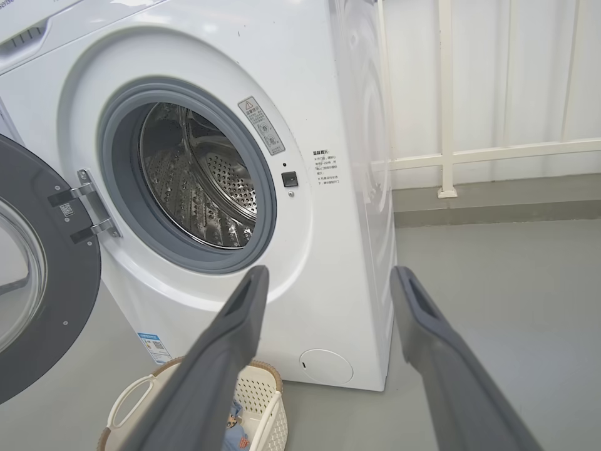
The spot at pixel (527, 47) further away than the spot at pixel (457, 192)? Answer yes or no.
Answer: no
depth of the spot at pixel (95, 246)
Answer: 56.4 centimetres
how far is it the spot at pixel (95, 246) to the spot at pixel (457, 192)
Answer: 117.1 centimetres
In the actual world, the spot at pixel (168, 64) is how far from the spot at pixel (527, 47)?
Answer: 102.7 centimetres
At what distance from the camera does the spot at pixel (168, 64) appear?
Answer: 40.2 centimetres
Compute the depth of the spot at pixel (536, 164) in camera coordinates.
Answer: 109.5 centimetres
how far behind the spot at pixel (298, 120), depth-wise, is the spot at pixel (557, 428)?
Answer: 8.3 centimetres
